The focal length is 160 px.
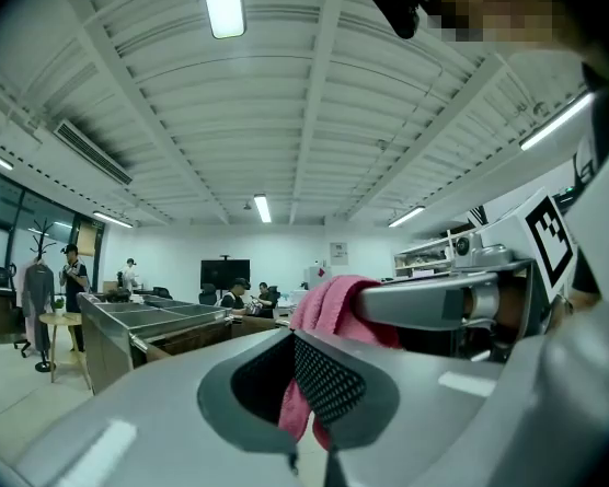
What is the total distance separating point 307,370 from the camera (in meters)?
0.084

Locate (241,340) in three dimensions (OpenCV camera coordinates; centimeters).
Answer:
(-3.6, 5.8, 8.4)

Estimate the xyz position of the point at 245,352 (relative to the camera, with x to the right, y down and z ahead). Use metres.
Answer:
(-0.028, 0.054, 0.069)

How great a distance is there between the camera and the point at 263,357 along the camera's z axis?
72 mm

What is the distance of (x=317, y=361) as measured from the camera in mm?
77

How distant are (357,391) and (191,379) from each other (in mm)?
63

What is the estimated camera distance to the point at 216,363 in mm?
56

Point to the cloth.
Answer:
(300, 408)

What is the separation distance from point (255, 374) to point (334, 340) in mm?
47

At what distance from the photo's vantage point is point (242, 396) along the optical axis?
0.176 ft

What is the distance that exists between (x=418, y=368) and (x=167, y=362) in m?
0.107

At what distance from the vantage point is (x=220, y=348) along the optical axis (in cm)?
7.1

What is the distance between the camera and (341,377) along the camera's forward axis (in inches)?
2.39

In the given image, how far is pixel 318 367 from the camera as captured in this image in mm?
75
